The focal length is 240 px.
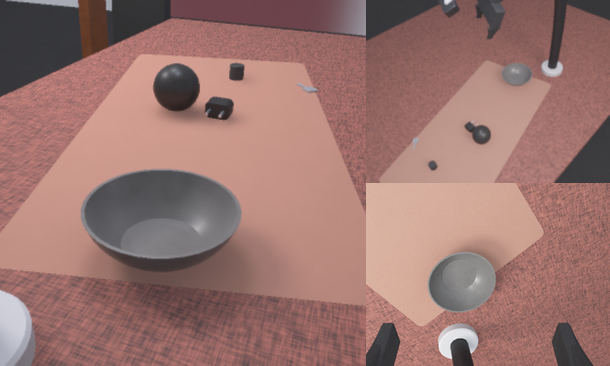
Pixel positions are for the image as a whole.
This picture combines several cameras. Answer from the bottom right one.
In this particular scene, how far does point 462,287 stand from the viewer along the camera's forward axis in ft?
1.62

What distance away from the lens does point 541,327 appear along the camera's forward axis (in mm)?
615

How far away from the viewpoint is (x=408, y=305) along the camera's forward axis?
1.593 feet

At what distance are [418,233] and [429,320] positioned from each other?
0.20 metres

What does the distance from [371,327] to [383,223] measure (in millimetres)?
221

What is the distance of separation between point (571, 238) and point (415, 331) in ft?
1.27

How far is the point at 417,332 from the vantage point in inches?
20.52

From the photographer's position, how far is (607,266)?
22.71 inches

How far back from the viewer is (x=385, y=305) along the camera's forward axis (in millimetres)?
472

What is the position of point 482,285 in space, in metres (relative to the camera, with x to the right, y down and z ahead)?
(-0.012, 0.023, 0.490)

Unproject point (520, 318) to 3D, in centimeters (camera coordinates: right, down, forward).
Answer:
(7.6, 10.5, 58.1)

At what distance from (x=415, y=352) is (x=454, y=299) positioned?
171mm

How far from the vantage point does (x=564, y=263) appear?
540mm

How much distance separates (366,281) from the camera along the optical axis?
439 mm
